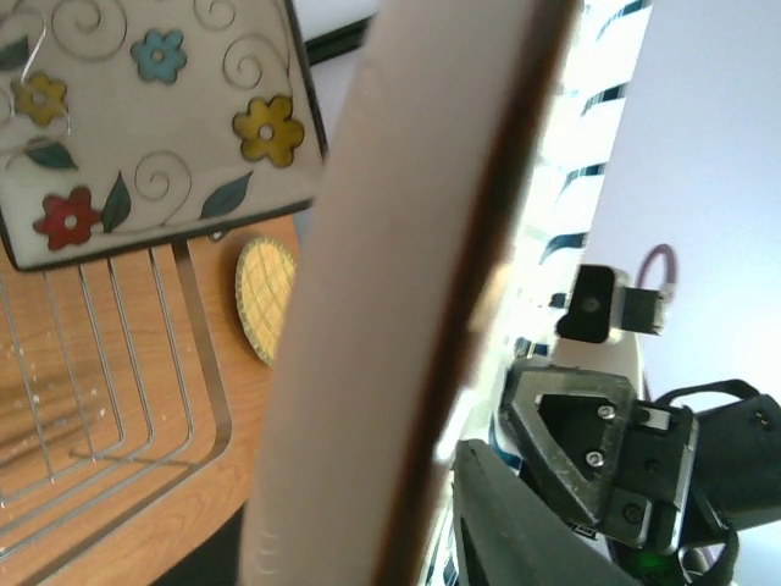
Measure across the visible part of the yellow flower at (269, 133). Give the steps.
Physical span ≈ 4.8 cm
Edges: (257, 98), (281, 166)
Span in the image = √((281 - 257)² + (166 - 98)²) = 72 px
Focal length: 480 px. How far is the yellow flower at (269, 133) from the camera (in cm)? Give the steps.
Depth = focal length × physical span / span in the image = 480 × 4.8 / 72 = 32.0 cm
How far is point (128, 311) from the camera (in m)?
0.418
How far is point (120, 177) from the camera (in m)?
0.309
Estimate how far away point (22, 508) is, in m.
0.304
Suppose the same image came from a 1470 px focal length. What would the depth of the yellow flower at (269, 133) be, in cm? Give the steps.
Depth = focal length × physical span / span in the image = 1470 × 4.8 / 72 = 98.0 cm
